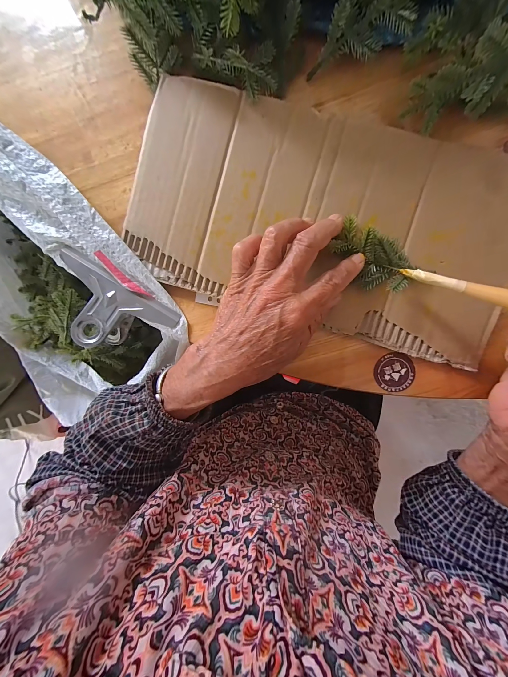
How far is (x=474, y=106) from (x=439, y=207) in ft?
0.224

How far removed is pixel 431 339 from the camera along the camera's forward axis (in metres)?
0.201

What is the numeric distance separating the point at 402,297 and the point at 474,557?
0.242 metres

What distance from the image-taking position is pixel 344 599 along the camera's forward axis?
15.7 cm

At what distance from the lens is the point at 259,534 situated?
0.176 m

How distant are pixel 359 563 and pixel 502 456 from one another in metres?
0.140

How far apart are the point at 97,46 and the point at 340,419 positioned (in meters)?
0.525

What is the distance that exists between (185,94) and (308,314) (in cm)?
21.4

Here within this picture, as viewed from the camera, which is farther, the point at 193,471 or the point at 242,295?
the point at 193,471

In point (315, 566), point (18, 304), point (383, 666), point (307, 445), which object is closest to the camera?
point (383, 666)

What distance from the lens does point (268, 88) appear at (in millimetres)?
198

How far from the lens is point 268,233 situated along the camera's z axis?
0.568 ft

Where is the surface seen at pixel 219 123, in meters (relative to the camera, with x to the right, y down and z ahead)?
(-0.030, -0.182, 0.204)

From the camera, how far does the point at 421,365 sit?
210 millimetres

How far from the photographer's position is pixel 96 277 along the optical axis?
0.228 m

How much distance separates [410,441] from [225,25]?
44.39 inches

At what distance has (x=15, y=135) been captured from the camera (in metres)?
0.219

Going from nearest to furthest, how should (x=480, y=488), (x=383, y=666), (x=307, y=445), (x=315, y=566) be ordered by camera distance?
(x=383, y=666), (x=315, y=566), (x=480, y=488), (x=307, y=445)

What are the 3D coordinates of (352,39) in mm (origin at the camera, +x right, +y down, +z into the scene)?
(75, -230, 185)

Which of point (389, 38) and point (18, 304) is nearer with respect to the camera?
point (389, 38)

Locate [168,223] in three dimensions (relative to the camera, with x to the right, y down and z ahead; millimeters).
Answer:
(-76, -102, 214)

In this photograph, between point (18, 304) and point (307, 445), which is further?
point (18, 304)

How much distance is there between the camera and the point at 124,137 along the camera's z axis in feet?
0.728
